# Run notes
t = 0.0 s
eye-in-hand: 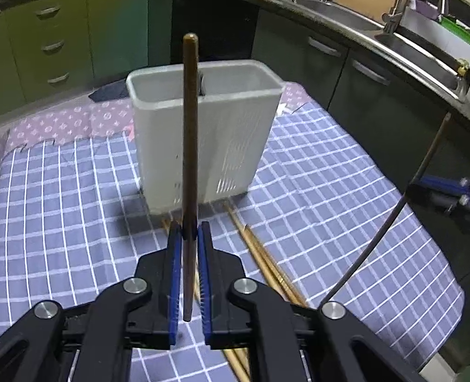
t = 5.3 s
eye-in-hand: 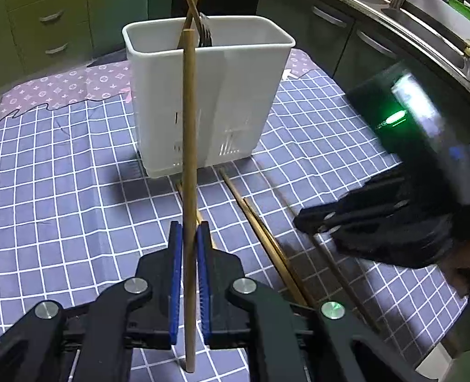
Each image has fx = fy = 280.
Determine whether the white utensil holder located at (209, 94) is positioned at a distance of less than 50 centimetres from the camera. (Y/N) Y.
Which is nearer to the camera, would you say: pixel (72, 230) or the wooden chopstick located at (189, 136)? The wooden chopstick located at (189, 136).
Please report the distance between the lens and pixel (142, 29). About 20.8 centimetres.
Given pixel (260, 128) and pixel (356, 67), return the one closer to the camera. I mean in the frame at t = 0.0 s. Pixel (260, 128).
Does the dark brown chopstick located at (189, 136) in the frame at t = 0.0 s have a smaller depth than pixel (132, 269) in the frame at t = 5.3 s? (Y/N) Y.
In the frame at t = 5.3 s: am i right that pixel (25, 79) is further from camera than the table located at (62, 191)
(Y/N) Y.
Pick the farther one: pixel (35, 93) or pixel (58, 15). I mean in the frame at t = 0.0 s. Pixel (35, 93).
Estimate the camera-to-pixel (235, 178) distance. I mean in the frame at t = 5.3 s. About 33.1 centimetres.
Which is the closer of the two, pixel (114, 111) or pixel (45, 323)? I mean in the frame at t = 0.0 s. Pixel (45, 323).
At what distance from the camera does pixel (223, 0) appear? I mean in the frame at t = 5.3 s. About 105.4 centimetres.
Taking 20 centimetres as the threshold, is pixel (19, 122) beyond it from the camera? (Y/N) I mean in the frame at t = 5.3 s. Y.
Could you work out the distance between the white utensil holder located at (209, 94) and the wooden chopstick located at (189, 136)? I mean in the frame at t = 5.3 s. About 12.4 centimetres.
